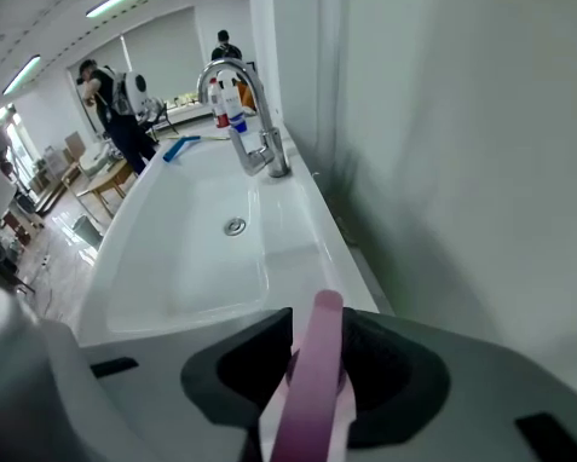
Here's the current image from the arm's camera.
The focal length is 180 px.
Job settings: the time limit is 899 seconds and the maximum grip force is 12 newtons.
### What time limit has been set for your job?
The time limit is 899 seconds.

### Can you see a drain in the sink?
Yes, in the basin.

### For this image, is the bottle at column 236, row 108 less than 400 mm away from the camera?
No.

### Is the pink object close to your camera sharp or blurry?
It looks blurry, especially towards the bottom of the picture.

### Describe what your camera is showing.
A gripper with dark fingers and a pink stick-like object is in front of a white sink with a chrome faucet, with people and furniture in the room behind.

